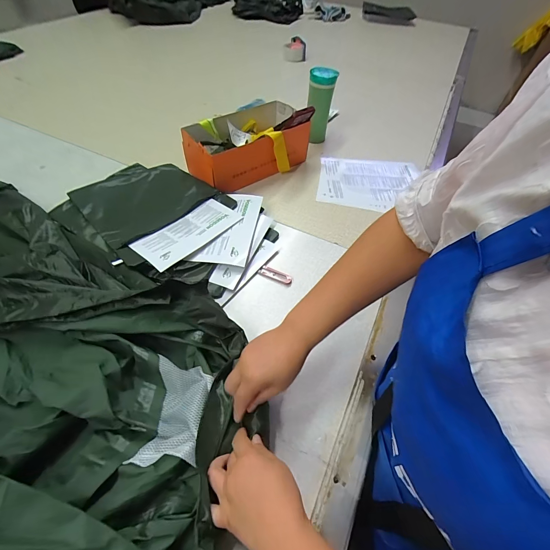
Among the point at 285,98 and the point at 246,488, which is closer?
the point at 246,488

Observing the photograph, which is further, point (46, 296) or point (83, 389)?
point (46, 296)

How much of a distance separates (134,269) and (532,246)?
551 millimetres

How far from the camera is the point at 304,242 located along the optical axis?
0.660 m

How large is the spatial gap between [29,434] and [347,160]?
946 mm

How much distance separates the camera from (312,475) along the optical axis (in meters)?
0.388

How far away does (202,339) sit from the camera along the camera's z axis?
1.520 feet

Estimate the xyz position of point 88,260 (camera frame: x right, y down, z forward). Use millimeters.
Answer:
(-354, -28, 554)

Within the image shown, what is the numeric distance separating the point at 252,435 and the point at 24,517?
0.249 meters

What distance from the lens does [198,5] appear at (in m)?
1.859

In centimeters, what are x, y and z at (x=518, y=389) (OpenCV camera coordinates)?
(13.8, 6.5, 16.5)

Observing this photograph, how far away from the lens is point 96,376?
15.97 inches

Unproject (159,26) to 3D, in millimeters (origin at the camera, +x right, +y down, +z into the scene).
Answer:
(-650, -1399, 1640)

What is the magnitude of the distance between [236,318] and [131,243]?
266 mm

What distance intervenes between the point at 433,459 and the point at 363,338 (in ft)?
1.051

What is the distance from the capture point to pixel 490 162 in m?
0.212

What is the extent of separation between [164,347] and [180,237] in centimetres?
22.7

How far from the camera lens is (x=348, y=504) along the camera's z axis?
1.215 feet

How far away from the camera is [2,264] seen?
0.510 metres

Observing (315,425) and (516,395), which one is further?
(315,425)

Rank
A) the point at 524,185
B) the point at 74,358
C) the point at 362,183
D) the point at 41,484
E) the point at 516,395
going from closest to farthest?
the point at 516,395 → the point at 524,185 → the point at 41,484 → the point at 74,358 → the point at 362,183

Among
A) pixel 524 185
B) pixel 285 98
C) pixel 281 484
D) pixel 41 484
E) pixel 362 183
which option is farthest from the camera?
pixel 285 98

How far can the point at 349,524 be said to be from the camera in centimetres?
35.8
